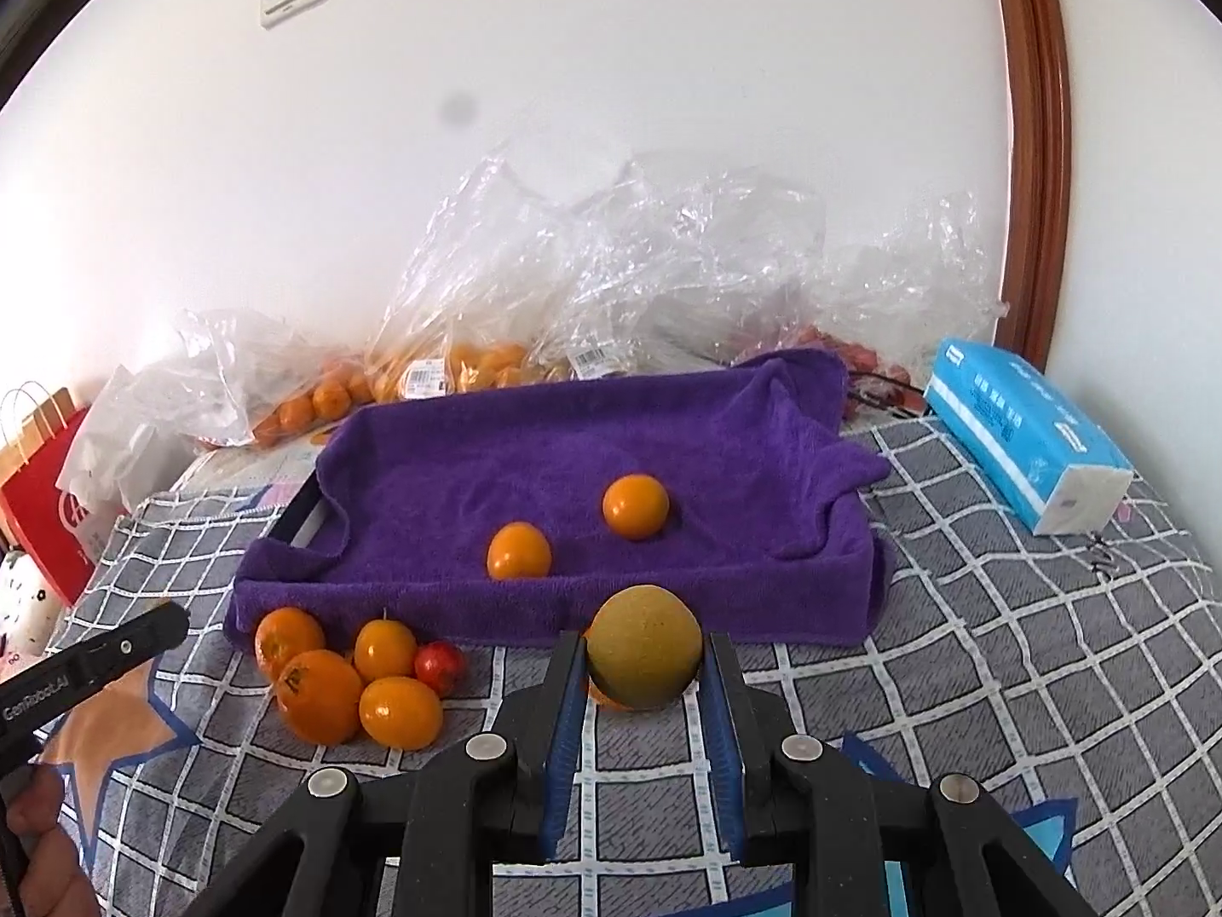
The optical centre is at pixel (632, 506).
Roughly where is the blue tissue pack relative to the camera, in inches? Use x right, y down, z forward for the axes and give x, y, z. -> [9.0, -1.8, 9.9]
